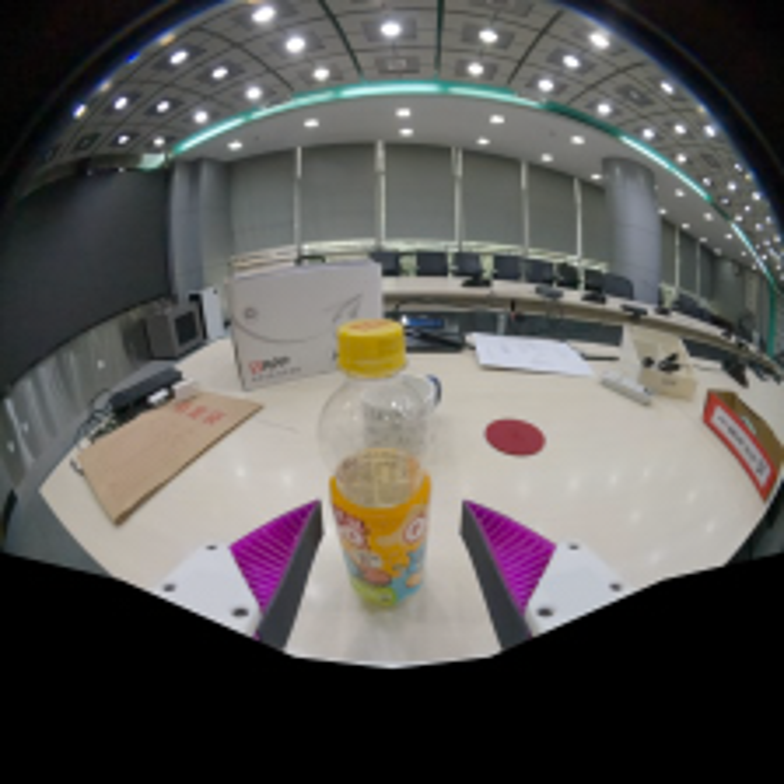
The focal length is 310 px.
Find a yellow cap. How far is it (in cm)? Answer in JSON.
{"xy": [372, 351], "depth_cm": 12.5}
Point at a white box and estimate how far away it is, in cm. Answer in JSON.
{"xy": [299, 320], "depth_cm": 56.0}
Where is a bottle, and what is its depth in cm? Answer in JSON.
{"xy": [379, 467], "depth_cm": 13.5}
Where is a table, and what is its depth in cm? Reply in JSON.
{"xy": [596, 498], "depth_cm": 28.3}
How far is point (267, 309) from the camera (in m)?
0.523
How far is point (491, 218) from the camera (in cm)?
466.2
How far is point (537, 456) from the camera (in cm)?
36.8
